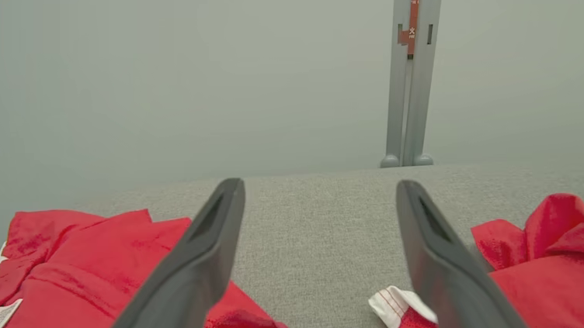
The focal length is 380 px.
From the viewpoint of this photo, the point at (176, 29) is 66 cm away.
The 3D distance between the point at (176, 29) and the point at (77, 71) comes to 20 cm.
Behind the point at (537, 181), at a greater camera distance, sits the point at (2, 208), by 40 cm.
The point at (269, 222) is at a depth of 37 cm.
